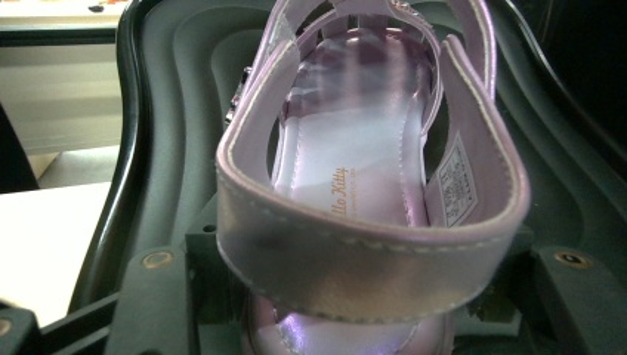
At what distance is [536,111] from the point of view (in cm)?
20.2

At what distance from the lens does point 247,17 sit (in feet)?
0.723

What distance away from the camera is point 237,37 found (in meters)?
0.211

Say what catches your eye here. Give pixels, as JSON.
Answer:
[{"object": "lilac sandal", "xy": [370, 184]}]

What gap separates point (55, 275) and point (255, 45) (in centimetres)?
26.2

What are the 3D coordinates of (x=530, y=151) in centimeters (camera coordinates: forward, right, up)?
(18.9, 12.8, 1.6)

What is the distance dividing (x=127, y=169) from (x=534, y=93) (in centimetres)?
24.2

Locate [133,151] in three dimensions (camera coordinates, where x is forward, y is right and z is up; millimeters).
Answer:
(151, -85, 12)

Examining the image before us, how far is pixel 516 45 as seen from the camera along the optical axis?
22.3cm

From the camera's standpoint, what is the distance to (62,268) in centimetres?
28.2

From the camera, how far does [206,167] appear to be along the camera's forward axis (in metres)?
0.162

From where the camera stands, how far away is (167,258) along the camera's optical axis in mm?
67

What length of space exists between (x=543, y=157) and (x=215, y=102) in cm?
19.3

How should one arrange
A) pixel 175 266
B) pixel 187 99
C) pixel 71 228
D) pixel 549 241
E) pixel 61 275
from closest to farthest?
pixel 175 266, pixel 549 241, pixel 187 99, pixel 61 275, pixel 71 228

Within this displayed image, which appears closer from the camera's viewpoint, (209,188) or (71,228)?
(209,188)

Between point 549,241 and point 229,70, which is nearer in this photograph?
point 549,241

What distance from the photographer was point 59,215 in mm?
341

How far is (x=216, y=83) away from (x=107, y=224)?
3.96 inches
